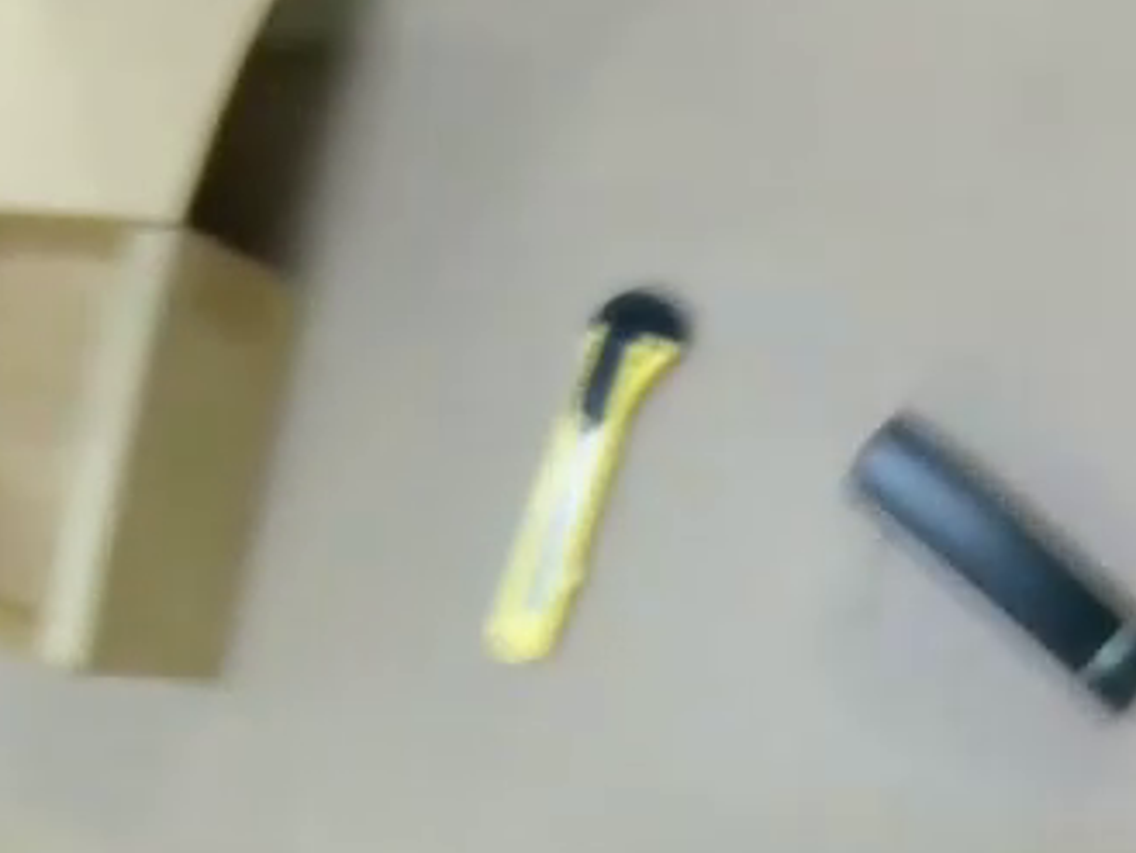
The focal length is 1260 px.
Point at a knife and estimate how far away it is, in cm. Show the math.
Location: (578, 478)
Opposite edges: (500, 656), (656, 291)
Size in the image = sqrt((656 - 500)^2 + (656 - 291)^2) = 397 px
True size: about 15.1 cm
Depth = focal length * true size / size in the image = 1260 * 15.1 / 397 = 47.9 cm
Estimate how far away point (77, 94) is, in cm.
52.0
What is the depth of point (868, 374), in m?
0.420
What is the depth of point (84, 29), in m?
0.530
